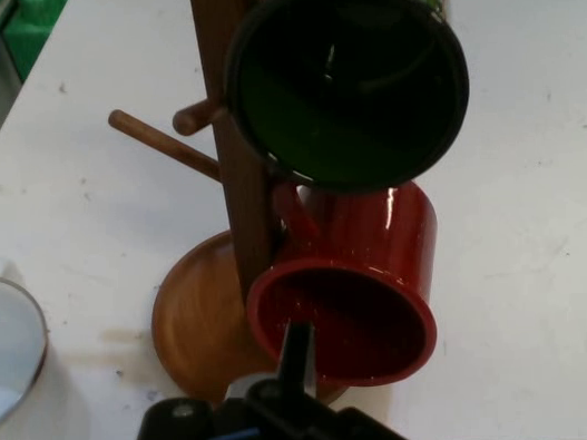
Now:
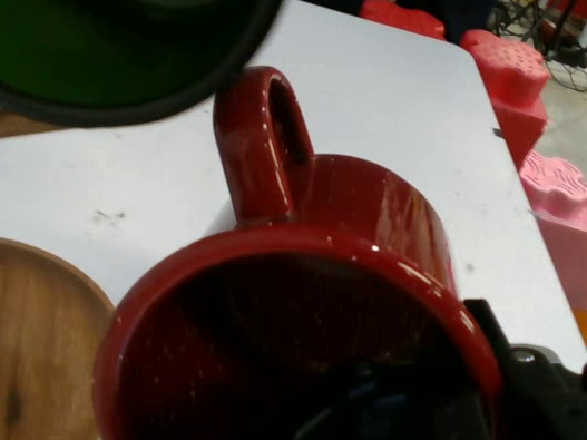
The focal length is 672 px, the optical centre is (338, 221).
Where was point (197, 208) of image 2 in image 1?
hidden
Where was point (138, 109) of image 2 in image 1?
[398, 178]
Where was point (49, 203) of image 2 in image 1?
hidden
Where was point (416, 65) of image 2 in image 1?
out of view
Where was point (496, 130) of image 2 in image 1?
out of view
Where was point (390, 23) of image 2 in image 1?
out of view
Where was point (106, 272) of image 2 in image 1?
hidden
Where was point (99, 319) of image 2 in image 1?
hidden
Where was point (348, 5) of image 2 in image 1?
out of view
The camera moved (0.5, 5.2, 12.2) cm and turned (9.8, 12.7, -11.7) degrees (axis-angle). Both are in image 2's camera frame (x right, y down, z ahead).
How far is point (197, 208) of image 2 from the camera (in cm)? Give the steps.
Same point in image 1: hidden, so can't triangulate
Estimated depth ≈ 42.8 cm
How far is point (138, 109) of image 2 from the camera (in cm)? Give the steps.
Same point in image 1: (398, 178)
Lens distortion: small
With the camera's turn undone = (398, 178) rotated by (-9.8, -12.7, 11.7) degrees = (245, 291)
Disparity in y = 291 − 109 = 182 px
Pixels from centre = 291 − 221 = 70 px
Depth = (focal length × move down − pixels from centre × move ahead) / disparity = (672 × 5.2 − 70 × 12.2) / 182 = (3494.4 − 854) / 182 = 2640.4 / 182 = 14.5 cm
